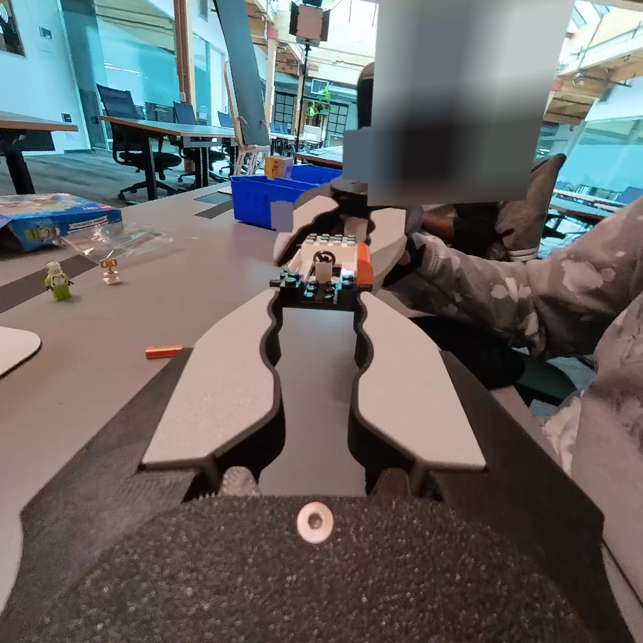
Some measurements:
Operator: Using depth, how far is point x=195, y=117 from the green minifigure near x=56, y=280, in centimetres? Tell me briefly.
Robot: It's about 503.9 cm.
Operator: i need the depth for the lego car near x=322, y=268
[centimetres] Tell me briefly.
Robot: Maybe 13.6 cm.
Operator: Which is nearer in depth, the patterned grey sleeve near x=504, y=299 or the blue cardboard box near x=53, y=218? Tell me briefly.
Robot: That's the patterned grey sleeve.
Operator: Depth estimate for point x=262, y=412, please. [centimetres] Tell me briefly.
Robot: I'd estimate 7.2 cm.
